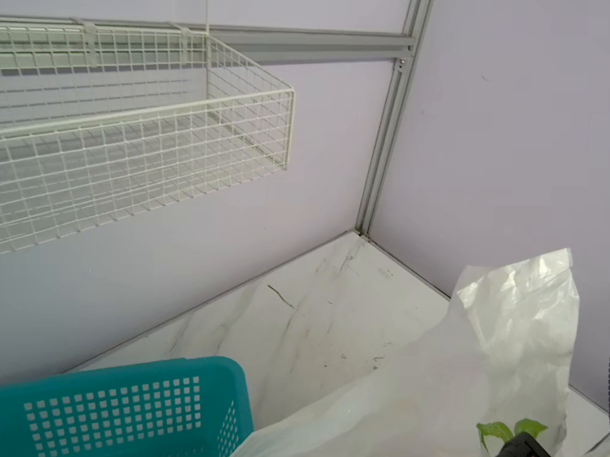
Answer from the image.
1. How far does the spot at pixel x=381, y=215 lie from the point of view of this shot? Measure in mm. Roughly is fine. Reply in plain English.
Around 953 millimeters.
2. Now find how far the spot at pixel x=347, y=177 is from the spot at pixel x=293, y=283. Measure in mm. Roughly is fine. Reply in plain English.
Looks like 250 millimeters.
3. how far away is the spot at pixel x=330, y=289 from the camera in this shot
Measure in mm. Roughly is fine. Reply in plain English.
I'd say 777 millimeters.
